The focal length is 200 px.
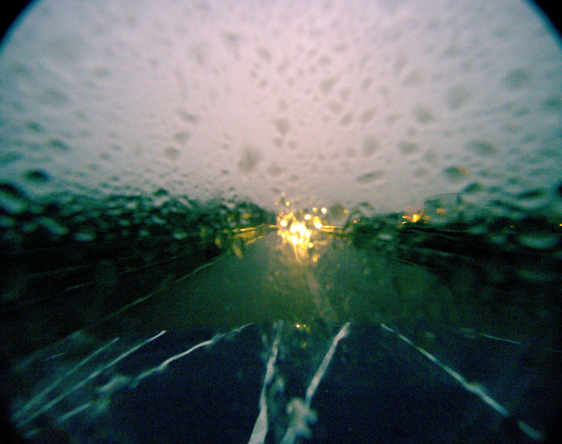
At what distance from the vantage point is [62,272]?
4537 mm

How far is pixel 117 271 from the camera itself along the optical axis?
178 inches

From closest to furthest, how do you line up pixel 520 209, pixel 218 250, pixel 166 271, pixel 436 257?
pixel 166 271 → pixel 436 257 → pixel 218 250 → pixel 520 209

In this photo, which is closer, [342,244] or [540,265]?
[540,265]

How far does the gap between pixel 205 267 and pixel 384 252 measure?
8.60 metres

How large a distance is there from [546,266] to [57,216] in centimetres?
9675

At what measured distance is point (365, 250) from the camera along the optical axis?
11.2m

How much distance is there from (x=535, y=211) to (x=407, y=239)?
45679mm

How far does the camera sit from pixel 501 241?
197 inches

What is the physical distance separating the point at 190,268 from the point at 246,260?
2.63 metres

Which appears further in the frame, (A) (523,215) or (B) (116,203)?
(B) (116,203)

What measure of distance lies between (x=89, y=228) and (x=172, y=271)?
89.8m

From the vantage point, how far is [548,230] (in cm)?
1238

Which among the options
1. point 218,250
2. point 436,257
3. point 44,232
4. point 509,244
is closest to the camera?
point 509,244

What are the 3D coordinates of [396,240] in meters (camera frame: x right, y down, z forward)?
(5.63, 0.79, 9.73)

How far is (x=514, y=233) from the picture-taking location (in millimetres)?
13107

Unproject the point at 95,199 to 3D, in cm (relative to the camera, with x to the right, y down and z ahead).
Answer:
(-6872, -912, 7248)

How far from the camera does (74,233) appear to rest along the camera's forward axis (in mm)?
65745

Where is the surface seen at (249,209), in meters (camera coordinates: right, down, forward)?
(-6.18, -2.89, 37.70)

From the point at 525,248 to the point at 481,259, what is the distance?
3.37 feet

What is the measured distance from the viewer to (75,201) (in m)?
65.5

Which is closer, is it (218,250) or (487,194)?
(218,250)

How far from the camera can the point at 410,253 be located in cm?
919
